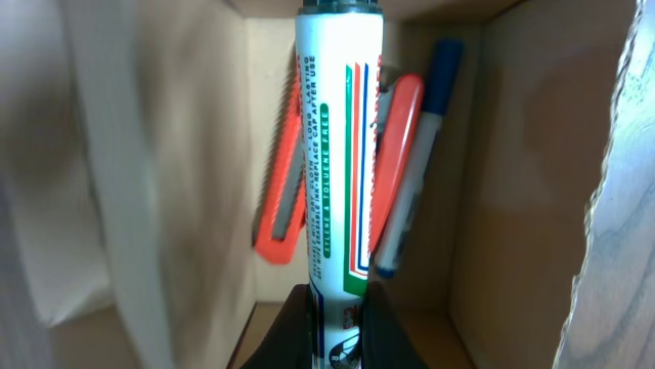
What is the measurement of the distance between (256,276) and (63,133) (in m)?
0.143

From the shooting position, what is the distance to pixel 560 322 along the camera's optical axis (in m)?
0.112

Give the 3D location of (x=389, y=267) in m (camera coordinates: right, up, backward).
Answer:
(0.036, -0.049, -0.198)

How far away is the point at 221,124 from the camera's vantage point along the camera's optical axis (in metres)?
0.158

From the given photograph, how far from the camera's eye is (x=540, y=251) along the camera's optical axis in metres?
0.124

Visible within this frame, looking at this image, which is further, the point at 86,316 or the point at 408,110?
the point at 86,316

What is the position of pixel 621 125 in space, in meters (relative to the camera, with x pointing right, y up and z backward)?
(0.171, 0.035, -0.192)

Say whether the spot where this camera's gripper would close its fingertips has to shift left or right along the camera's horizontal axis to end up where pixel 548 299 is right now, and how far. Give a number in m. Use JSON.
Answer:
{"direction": "right", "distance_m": 0.080}

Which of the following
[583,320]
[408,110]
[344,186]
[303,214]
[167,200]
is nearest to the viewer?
[344,186]

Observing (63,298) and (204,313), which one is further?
(63,298)

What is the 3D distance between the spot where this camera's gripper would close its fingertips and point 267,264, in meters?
0.130

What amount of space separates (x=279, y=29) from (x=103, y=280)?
198 millimetres

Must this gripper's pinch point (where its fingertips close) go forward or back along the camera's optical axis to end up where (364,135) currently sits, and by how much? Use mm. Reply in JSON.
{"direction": "back", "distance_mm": 31}

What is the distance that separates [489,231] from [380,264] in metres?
0.065

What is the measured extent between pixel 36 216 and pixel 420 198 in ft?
0.744

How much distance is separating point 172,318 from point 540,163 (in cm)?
15.0

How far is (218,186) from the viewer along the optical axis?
0.522ft

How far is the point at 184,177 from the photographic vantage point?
0.127m

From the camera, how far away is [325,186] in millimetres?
67

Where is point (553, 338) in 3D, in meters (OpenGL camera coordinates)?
(0.078, -0.054, -0.115)

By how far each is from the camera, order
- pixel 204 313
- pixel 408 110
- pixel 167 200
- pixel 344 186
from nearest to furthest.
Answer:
pixel 344 186 → pixel 167 200 → pixel 204 313 → pixel 408 110

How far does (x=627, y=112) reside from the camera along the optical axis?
19.0cm

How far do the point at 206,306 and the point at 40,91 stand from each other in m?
0.154

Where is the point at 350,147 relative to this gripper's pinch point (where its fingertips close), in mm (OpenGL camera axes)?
(5, 41, 32)

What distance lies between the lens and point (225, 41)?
159 mm

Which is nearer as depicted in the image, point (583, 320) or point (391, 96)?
point (391, 96)

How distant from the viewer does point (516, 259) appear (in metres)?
0.140
